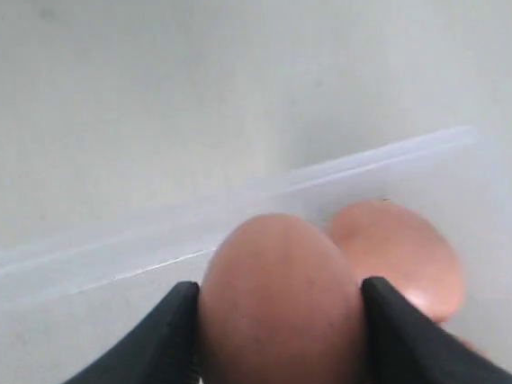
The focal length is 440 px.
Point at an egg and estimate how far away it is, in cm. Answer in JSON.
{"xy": [282, 351], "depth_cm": 8.7}
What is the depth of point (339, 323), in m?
0.09
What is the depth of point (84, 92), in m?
0.21
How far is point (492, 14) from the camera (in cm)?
26.3
